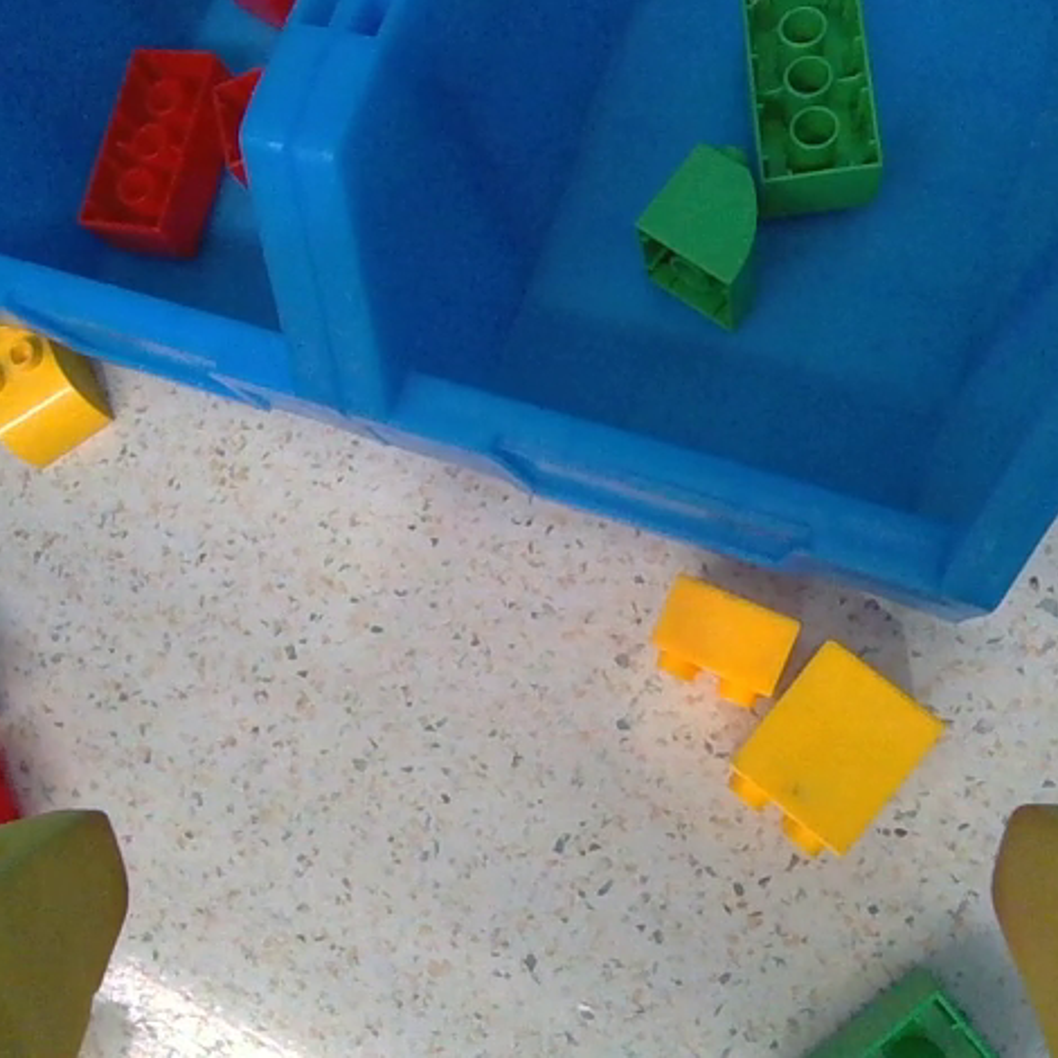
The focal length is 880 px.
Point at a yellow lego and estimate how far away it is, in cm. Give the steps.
Position in the image: (843, 737)
Edges: (783, 812), (888, 682)
Apparent size = √((888 − 783)² + (812 − 682)²) = 167 px
Actual size ≈ 3.8 cm
Depth = focal length × actual size ÷ apparent size = 880 × 3.8 ÷ 167 = 20.0 cm
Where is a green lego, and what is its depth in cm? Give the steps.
Position in the image: (813, 95)
Edges: (750, 99), (871, 88)
Apparent size = √((871 − 750)² + (99 − 88)²) = 121 px
Actual size ≈ 3.2 cm
Depth = focal length × actual size ÷ apparent size = 880 × 3.2 ÷ 121 = 23.3 cm
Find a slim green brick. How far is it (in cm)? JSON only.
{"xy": [912, 1023], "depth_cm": 20.1}
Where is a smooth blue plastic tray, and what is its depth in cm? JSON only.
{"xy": [422, 280], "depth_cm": 20.6}
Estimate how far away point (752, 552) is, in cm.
21.3
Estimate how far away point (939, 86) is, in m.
0.255
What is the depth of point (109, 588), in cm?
28.5
